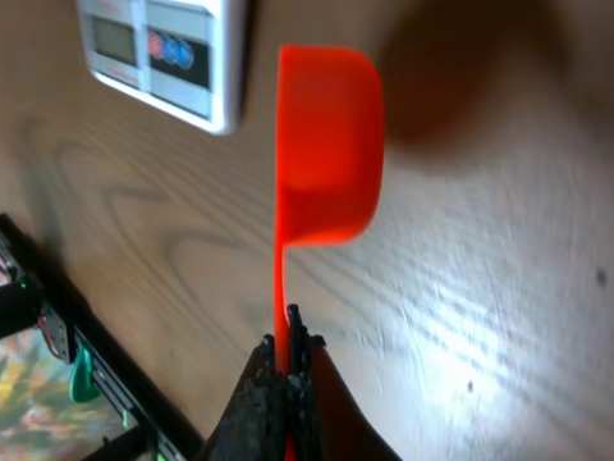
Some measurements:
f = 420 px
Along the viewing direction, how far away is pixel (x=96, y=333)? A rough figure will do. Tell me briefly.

Depth: 17 inches.

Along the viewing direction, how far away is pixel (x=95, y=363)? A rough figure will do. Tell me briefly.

Depth: 17 inches.

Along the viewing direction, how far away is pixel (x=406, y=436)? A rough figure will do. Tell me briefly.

Depth: 8 inches.

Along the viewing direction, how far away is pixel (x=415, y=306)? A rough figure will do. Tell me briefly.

Depth: 7 inches.

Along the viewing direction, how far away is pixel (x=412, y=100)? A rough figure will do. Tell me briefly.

Depth: 7 inches.

